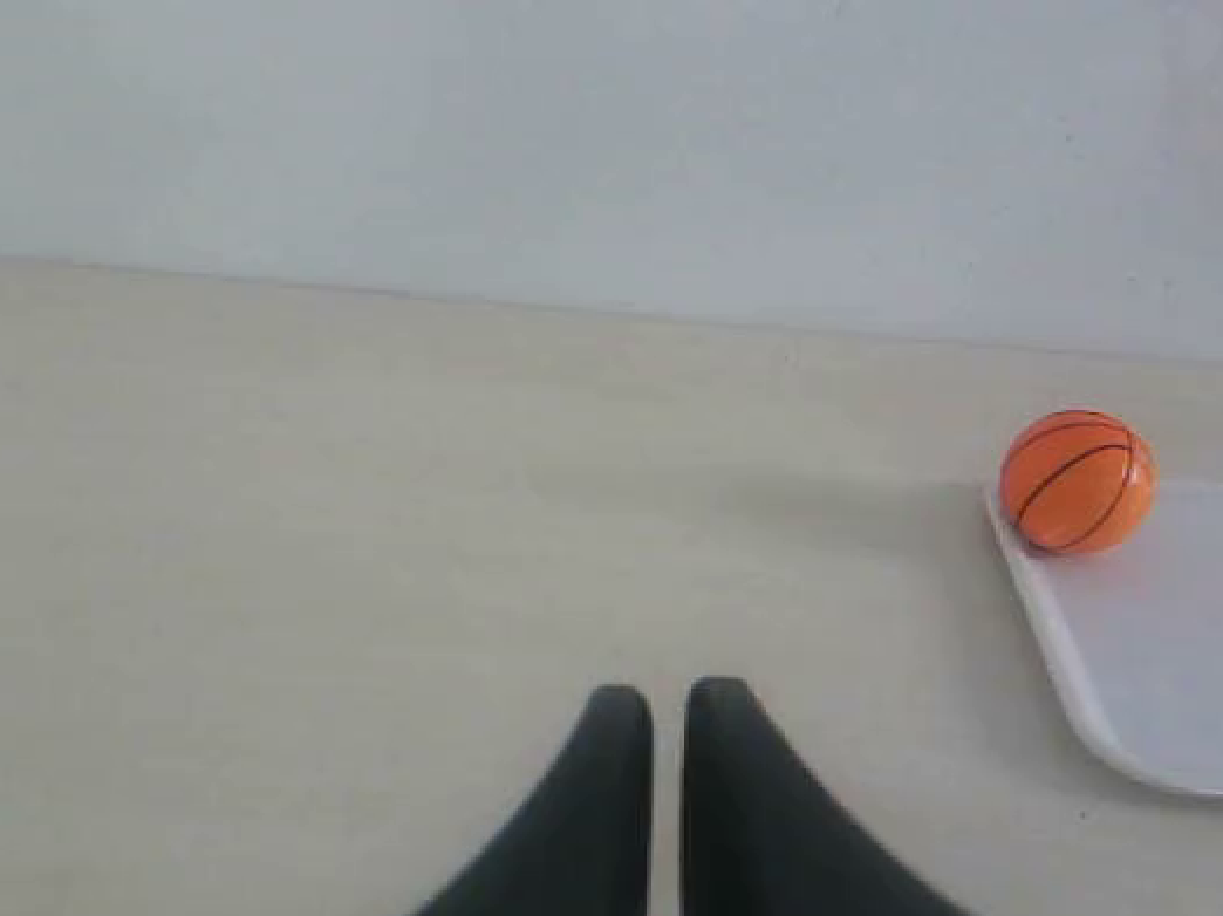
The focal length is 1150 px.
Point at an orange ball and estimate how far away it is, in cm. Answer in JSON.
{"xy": [1076, 469], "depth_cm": 46.1}
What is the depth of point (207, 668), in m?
0.398
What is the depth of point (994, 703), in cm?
41.2
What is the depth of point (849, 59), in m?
0.587
